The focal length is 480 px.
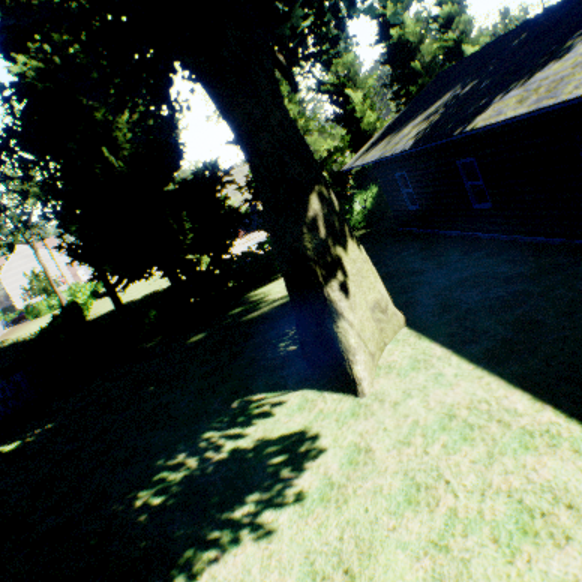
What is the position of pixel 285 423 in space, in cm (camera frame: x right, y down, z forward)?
(-3, 253, 960)

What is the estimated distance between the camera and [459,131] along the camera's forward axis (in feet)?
35.7

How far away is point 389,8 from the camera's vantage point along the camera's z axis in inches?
1092

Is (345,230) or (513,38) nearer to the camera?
(345,230)

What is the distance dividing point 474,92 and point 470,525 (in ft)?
38.1

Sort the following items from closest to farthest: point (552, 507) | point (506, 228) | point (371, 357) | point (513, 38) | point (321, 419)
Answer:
point (552, 507) → point (321, 419) → point (371, 357) → point (506, 228) → point (513, 38)

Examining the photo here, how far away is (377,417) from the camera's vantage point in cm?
821

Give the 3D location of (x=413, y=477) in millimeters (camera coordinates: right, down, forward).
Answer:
(1669, 2476, 6460)

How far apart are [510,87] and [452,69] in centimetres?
1005

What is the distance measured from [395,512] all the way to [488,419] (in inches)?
74.6

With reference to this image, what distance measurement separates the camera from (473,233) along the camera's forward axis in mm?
15047

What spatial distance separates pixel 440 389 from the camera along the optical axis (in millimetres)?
8051

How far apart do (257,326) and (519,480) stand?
12.3m

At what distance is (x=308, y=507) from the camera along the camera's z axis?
7.00 m

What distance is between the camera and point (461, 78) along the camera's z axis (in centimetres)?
1593

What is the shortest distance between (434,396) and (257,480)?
321 centimetres

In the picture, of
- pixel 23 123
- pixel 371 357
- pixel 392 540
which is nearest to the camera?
pixel 392 540

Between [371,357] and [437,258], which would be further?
[437,258]

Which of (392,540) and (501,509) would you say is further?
(392,540)

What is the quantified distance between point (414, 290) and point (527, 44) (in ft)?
25.3

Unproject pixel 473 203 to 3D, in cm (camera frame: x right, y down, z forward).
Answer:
(574, -276, 1423)

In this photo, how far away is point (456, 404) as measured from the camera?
7442 millimetres

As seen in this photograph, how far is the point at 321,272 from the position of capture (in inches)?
388
